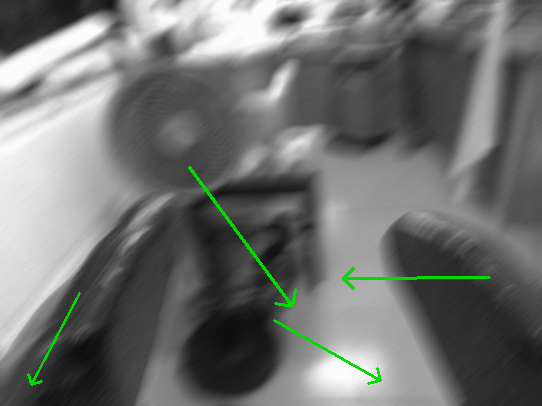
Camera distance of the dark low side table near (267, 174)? 101.7 cm
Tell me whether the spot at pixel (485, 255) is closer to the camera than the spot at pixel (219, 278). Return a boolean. true
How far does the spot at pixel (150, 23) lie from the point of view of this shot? 111.0 cm
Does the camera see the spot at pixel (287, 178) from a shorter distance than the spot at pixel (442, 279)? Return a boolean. false
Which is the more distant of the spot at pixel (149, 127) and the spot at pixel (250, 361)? the spot at pixel (250, 361)
